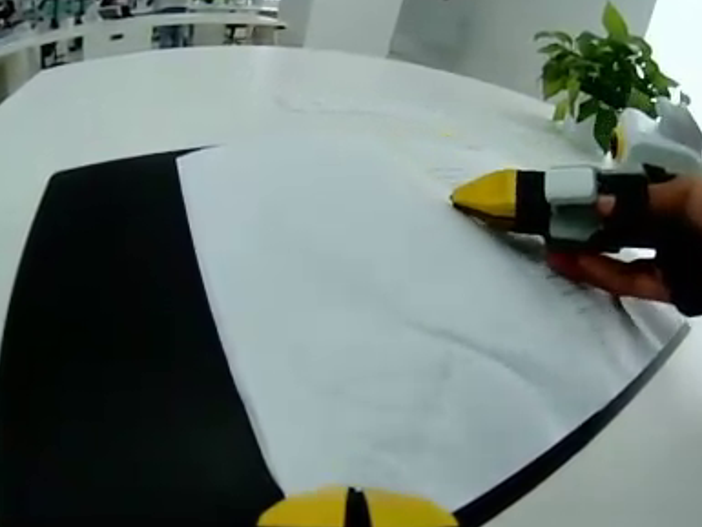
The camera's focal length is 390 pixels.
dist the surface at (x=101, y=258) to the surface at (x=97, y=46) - 217.7 centimeters
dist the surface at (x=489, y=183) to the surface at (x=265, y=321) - 16.7 centimeters
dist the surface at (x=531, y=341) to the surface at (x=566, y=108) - 88.0 centimeters
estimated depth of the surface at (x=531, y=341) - 18.4 centimeters
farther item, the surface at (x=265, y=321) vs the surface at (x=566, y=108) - the surface at (x=566, y=108)
